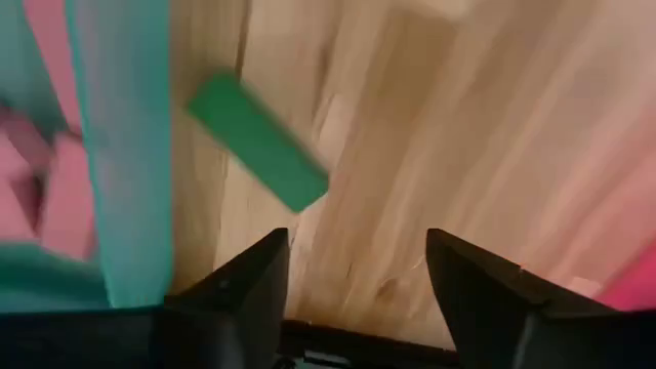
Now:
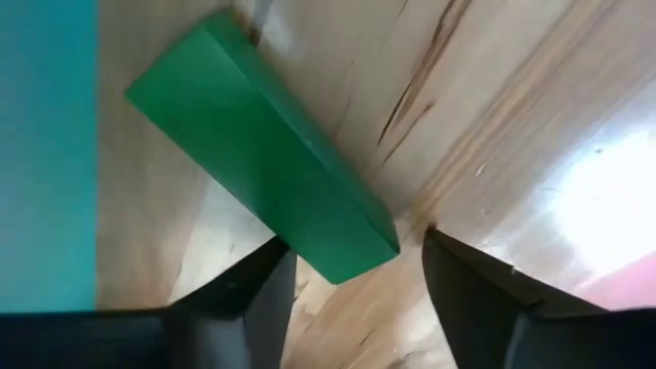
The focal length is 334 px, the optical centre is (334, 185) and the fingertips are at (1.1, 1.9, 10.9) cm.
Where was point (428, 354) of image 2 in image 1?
[401, 279]
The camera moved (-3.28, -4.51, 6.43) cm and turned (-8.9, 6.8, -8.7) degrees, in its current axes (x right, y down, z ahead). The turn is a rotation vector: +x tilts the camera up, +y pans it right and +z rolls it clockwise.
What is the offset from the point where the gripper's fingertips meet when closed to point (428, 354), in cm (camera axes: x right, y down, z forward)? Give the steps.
Same point in image 1: (401, 279)
Lens distortion: small
Without the rotation = (401, 279) rotated by (8.9, -6.8, 8.7) degrees = (349, 230)
Shift in y = 230 - 354 = -124 px
Pixels from centre = 230 - 185 = 45 px
Depth = (focal length * move down - pixels from centre * move ahead) / shift = (334 * (-4.51) - 45 * 6.43) / (-124) = (-1506.34 - 289.35) / (-124) = -1795.69 / (-124) = 14.5 cm
Right of the camera = (x - centre x) * depth / focal length = (428 - 334) * 14.5 / 334 = 4.1 cm
Down from the camera = (y - centre y) * depth / focal length = (354 - 185) * 14.5 / 334 = 7.3 cm
From the fingertips = (right, down, depth) - fingertips = (4.1, 7.3, 14.5) - (1.1, 1.9, 10.9) = (3.0, 5.4, 3.6) cm
Between the fingers? no
